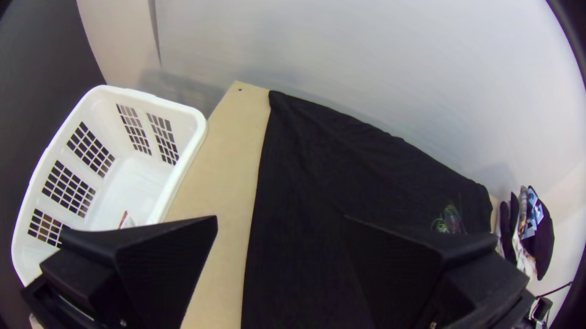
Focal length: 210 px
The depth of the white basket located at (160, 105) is 37.4 cm.
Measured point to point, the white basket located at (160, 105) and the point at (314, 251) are 40.4 cm apart.
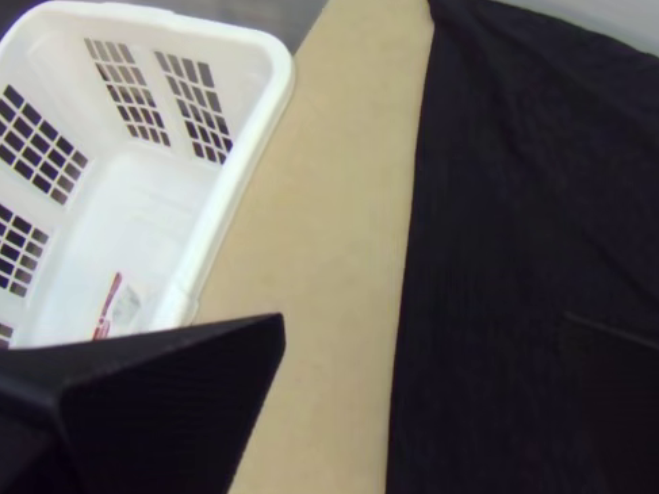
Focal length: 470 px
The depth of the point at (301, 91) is 37.3 cm.
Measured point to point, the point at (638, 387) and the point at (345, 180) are 28.9 cm apart.
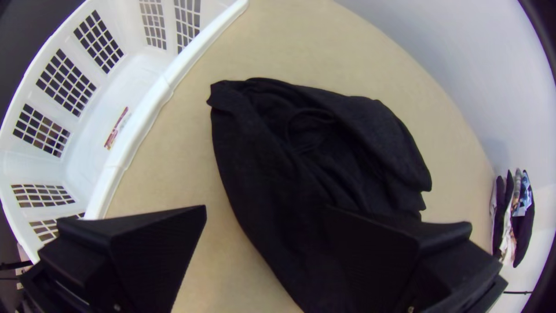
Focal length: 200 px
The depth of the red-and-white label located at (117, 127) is 41.2 cm.
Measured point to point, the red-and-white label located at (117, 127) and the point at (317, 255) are 52.4 cm apart.
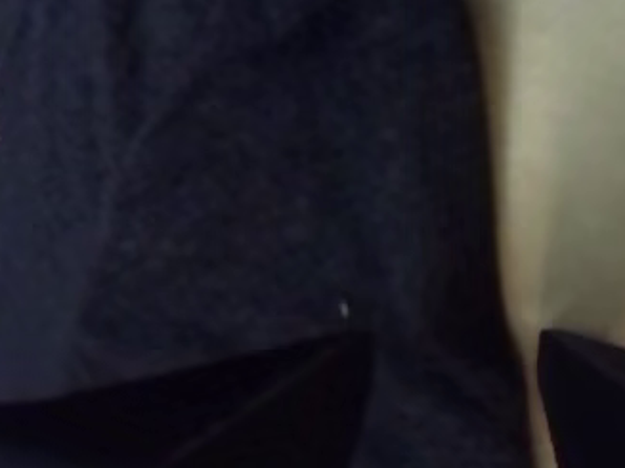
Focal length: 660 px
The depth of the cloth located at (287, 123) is 13.3 cm.
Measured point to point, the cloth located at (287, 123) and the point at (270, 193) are 1.6 cm apart.
